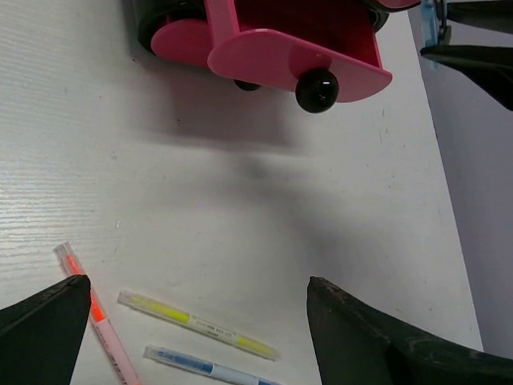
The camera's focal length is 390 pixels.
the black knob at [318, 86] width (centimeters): 3.0
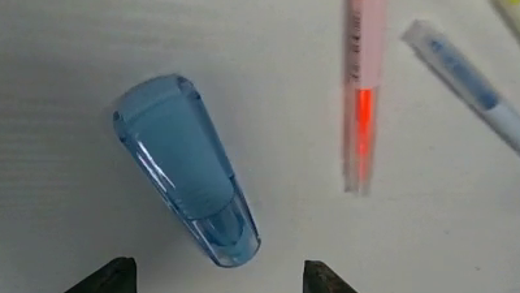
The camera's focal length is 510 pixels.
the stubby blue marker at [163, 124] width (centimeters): 2.4
